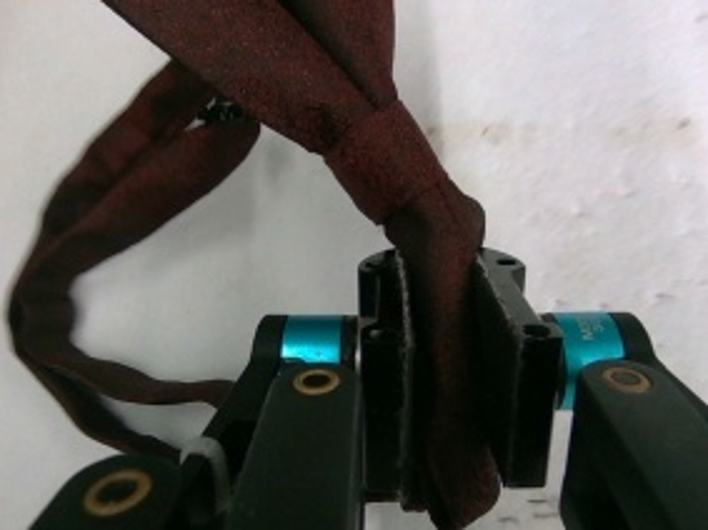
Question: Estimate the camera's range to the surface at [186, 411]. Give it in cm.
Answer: approx. 13.1 centimeters

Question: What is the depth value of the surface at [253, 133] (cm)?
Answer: approx. 15.1 centimeters

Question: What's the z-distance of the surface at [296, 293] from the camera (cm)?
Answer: approx. 14.0 centimeters

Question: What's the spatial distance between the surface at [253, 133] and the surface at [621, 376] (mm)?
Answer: approx. 115 millimeters

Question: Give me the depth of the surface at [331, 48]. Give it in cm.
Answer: approx. 8.8 centimeters

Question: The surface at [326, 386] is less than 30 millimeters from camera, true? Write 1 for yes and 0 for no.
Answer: 0

